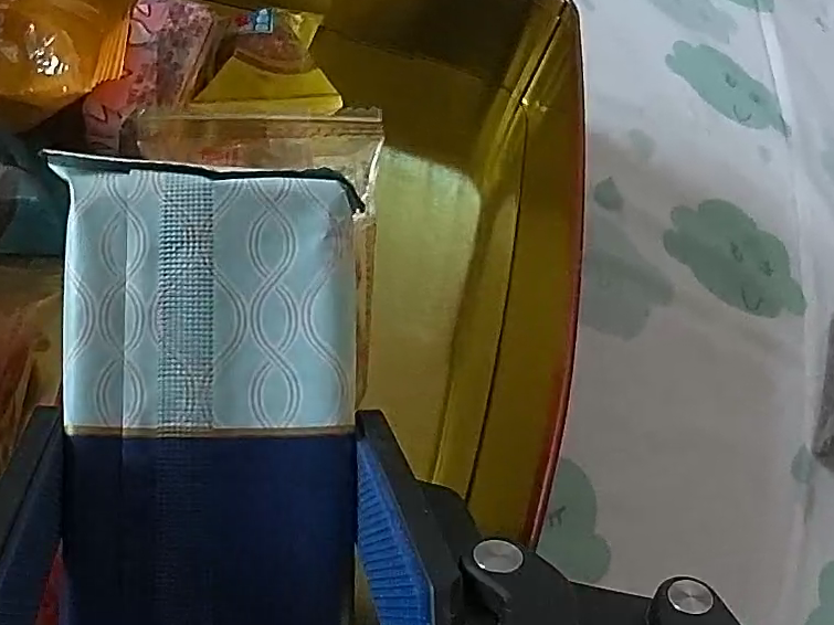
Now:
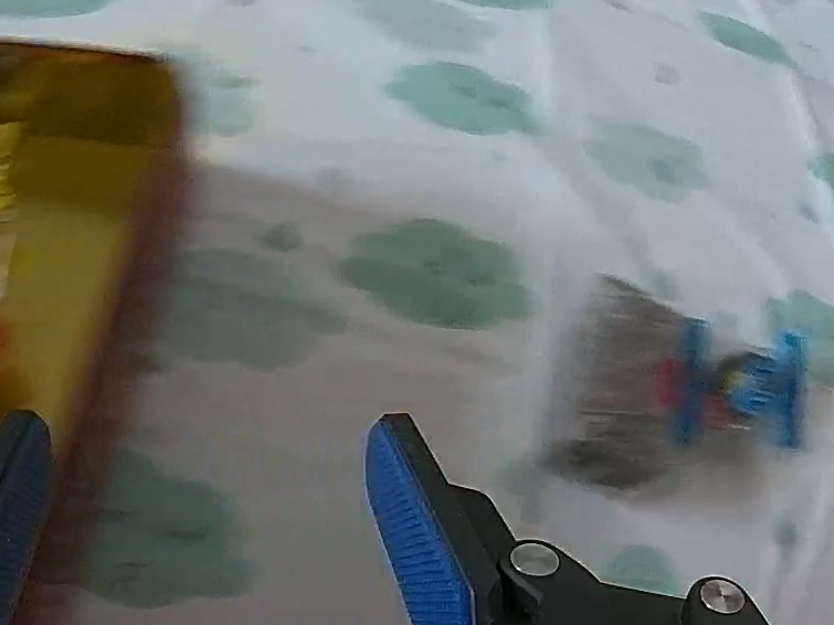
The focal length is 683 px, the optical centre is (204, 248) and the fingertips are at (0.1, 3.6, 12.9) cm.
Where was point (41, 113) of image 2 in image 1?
[333, 12]
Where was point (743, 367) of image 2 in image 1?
out of view
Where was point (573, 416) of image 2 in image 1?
out of view
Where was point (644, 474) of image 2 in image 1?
out of view
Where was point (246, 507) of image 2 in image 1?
[598, 483]
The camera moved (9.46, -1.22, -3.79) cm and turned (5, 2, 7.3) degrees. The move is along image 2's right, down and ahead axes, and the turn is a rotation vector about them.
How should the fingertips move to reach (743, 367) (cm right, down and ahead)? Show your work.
In image 1: out of view, so can't triangulate
Estimated depth: about 17.2 cm
Right of the camera: about 17.9 cm
Down from the camera: about 4.0 cm
From the fingertips = (right, down, depth) - fingertips = (17.9, 4.0, 17.2) - (0.1, 3.6, 12.9) = (17.8, 0.4, 4.3) cm
Would closing now pinch that exact spot? no
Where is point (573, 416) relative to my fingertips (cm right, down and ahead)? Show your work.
In image 1: out of view, so can't triangulate
Estimated depth: about 16.6 cm
Right of the camera: about 10.3 cm
Down from the camera: about 4.7 cm
From the fingertips = (right, down, depth) - fingertips = (10.3, 4.7, 16.6) - (0.1, 3.6, 12.9) = (10.2, 1.1, 3.7) cm
Would closing now pinch that exact spot? no
